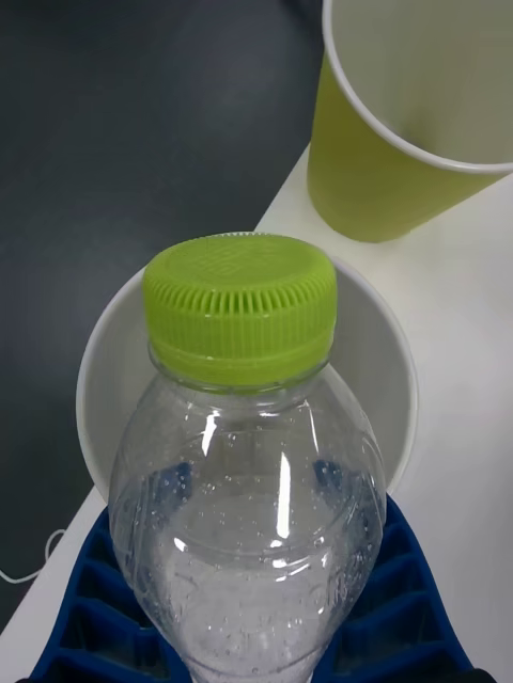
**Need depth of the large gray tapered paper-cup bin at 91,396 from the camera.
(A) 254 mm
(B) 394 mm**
A

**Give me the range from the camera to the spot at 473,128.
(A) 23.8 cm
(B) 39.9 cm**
B

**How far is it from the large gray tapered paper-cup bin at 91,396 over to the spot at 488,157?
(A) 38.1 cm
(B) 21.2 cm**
A

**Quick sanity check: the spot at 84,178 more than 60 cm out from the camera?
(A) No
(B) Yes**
B

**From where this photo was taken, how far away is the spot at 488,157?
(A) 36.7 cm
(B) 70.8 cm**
A

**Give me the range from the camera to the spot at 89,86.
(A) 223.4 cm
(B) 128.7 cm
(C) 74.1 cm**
B

